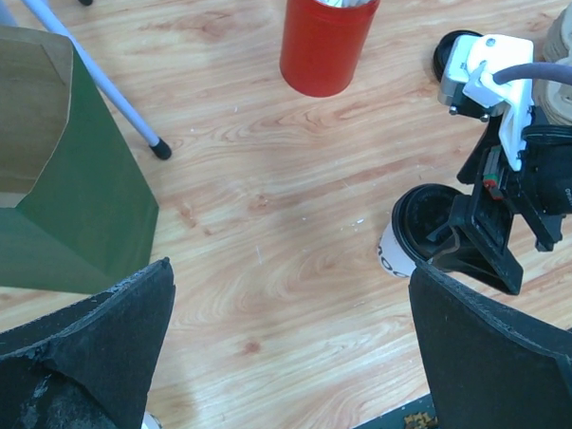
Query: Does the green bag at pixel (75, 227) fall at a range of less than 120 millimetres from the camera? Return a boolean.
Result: False
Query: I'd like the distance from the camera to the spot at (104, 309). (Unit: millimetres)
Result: Approximately 96 millimetres.
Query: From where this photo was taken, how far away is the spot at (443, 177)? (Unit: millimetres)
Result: Approximately 541 millimetres.
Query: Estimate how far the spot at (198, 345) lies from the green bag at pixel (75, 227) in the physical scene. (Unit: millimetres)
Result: Approximately 223 millimetres.
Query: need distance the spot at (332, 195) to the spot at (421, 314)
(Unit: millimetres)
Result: Approximately 389 millimetres.
